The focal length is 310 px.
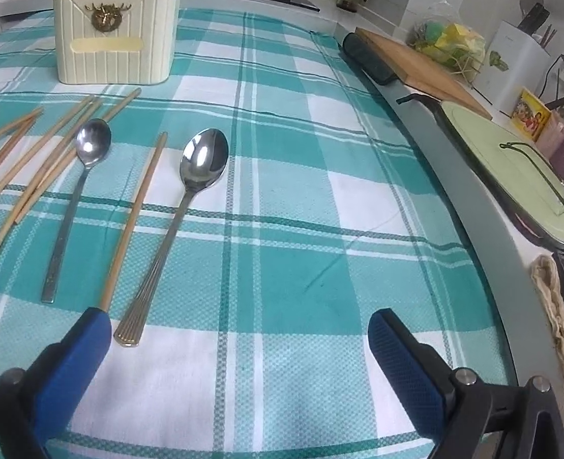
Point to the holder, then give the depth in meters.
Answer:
(117,33), 0.278 meters

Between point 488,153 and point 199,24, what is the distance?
617mm

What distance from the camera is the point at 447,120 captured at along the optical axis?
0.34 meters

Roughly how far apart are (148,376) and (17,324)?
0.302 ft

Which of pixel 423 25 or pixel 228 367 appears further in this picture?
pixel 423 25

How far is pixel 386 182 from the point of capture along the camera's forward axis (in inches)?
13.34

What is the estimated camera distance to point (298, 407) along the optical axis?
163 mm

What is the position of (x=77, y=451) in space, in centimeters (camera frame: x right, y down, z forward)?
(-10.0, 11.9, 10.6)

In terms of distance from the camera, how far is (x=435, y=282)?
258 mm

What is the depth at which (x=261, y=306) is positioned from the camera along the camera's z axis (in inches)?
7.94

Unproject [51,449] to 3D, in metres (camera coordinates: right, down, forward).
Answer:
(-0.115, 0.120, 0.099)

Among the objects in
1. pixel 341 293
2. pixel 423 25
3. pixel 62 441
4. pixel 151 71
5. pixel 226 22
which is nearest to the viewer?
pixel 62 441

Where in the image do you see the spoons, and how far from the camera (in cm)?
(76,191), 21.3 cm

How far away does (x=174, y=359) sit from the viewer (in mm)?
162

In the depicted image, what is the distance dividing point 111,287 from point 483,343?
307mm

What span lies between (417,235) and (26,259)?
0.34 meters

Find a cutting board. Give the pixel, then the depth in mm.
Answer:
(422,69), 499 mm

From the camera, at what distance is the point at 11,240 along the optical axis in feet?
0.55

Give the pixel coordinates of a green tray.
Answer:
(518,176)

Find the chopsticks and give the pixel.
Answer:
(13, 173)

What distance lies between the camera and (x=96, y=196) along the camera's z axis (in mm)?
217

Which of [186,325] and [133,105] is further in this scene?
[133,105]
